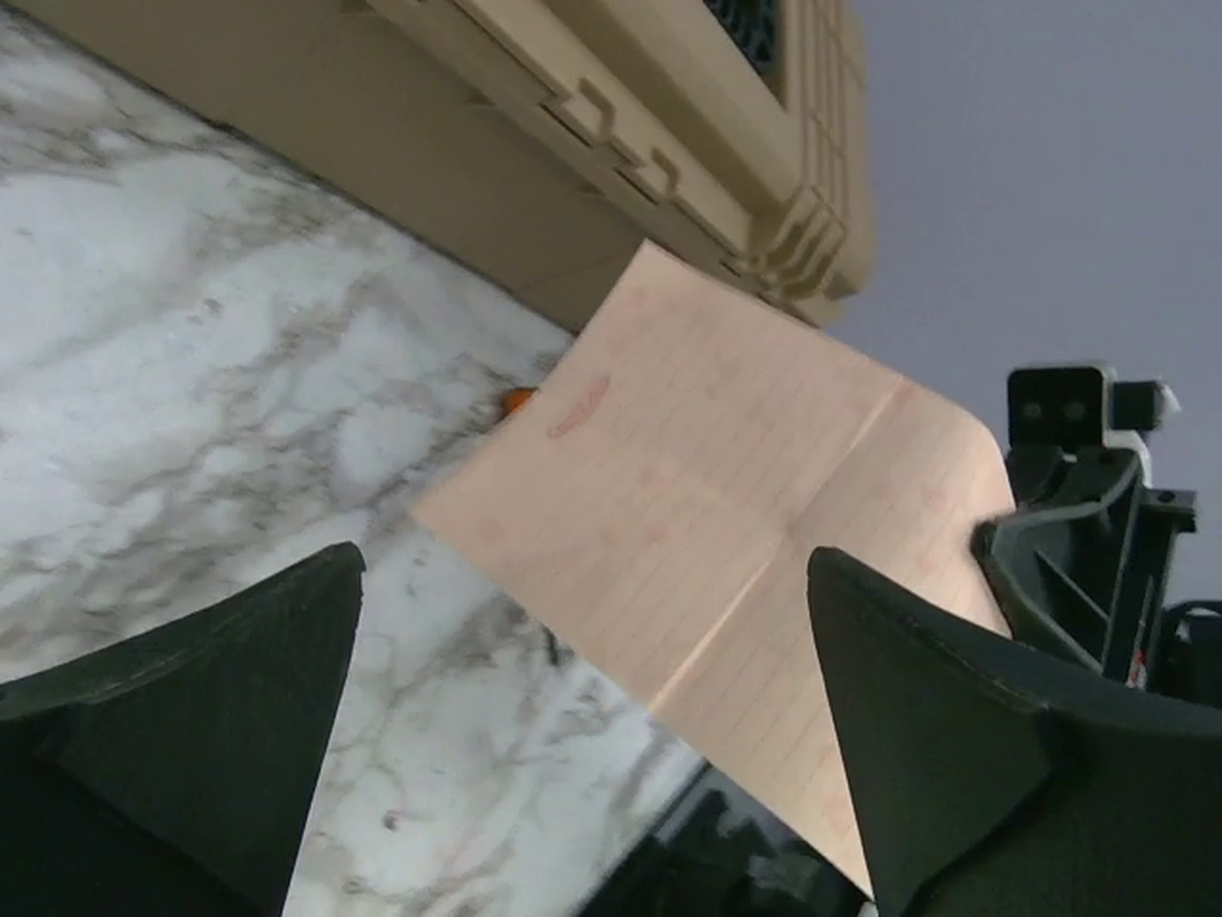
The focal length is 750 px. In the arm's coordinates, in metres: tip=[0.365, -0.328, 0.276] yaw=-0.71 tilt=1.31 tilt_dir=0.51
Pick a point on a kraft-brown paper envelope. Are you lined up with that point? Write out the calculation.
Kraft-brown paper envelope: pixel (707, 440)
Going straight down, the gripper lands at: (94, 614)
Offset right in the image ≈ 0.098 m
Offset up in the image ≈ 0.055 m
Image right, in the arm's axes = (cos(yaw), sin(yaw)) = (cos(-0.71), sin(-0.71)) = (0.758, -0.652)
Image up, in the arm's axes = (-sin(yaw), cos(yaw)) = (0.652, 0.758)
Move = offset right * image right + offset up * image up = 0.098 * (0.758, -0.652) + 0.055 * (0.652, 0.758) = (0.110, -0.022) m
Target = tip + move = (0.365, -0.328) + (0.110, -0.022) = (0.475, -0.350) m
Length of the move = sqrt(0.110^2 + (-0.022)^2) = 0.112 m
Lined up (within 0.02 m)? 0.112 >= 0.02, so no
